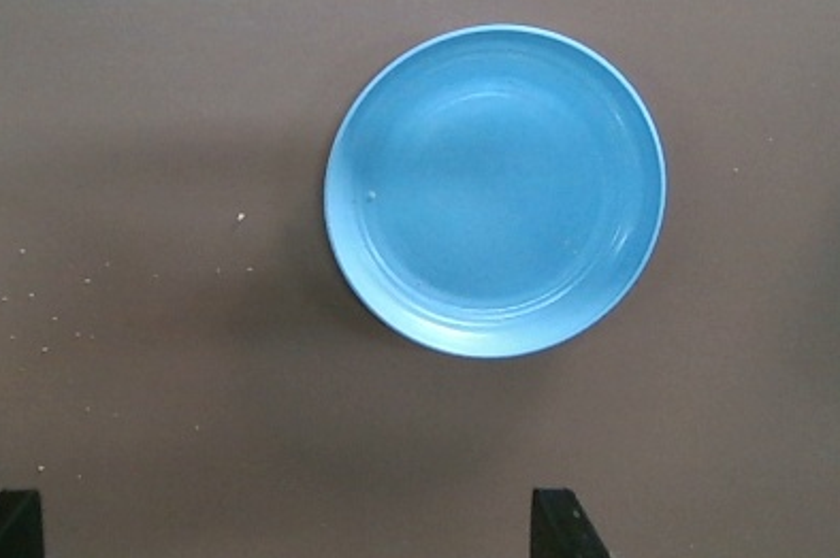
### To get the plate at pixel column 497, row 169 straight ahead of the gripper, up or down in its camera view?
Up.

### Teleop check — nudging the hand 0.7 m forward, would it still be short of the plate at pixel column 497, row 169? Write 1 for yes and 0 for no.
0

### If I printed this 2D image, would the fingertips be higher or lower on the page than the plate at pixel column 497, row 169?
Lower.

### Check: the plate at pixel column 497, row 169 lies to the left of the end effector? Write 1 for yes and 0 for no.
0

